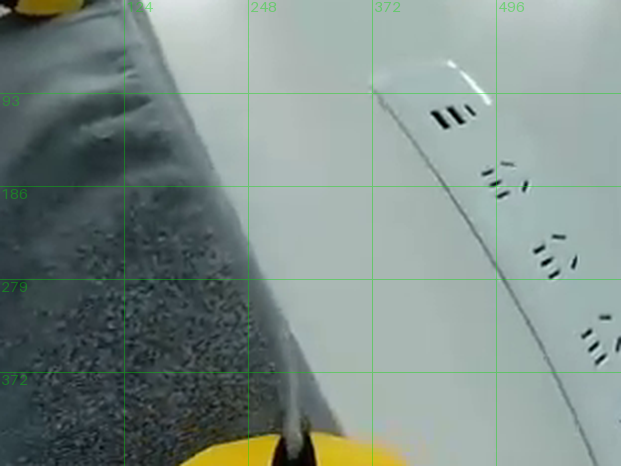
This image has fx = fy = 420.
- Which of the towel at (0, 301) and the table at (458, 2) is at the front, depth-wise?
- The towel
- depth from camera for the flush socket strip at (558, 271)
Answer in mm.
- 156 millimetres
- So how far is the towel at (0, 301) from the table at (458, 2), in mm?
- 325 millimetres
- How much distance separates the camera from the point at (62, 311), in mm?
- 129 millimetres
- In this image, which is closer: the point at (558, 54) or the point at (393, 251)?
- The point at (393, 251)
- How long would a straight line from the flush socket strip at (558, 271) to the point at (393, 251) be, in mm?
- 74 millimetres
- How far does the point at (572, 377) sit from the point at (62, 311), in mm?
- 192 millimetres
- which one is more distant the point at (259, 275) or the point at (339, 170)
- The point at (339, 170)
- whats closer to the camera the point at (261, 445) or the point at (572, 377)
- The point at (261, 445)
